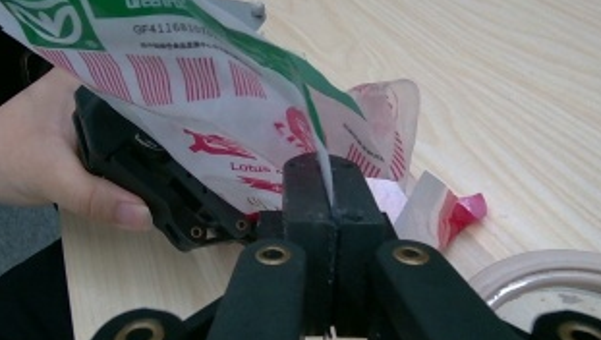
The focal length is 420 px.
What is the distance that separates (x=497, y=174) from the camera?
0.817 ft

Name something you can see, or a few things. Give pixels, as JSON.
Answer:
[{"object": "plastic bag", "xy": [192, 76]}]

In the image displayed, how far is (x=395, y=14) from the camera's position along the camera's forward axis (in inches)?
14.29

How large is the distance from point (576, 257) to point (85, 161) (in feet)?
0.631

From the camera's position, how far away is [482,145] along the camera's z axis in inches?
10.36

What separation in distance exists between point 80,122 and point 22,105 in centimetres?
5.5

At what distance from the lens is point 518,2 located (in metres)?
0.348

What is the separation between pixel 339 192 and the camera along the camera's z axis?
0.090m

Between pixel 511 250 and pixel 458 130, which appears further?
pixel 458 130

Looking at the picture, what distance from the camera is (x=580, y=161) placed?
24.7 centimetres

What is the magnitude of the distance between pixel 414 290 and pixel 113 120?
155 mm

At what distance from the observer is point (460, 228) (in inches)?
9.04

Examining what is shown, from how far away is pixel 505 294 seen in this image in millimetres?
117

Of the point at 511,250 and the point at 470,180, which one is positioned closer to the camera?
the point at 511,250

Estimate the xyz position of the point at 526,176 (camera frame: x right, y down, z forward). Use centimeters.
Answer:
(12.9, 0.4, 24.5)

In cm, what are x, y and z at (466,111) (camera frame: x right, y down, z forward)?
(11.0, -3.9, 28.3)

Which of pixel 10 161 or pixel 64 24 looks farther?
pixel 10 161

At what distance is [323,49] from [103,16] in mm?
255
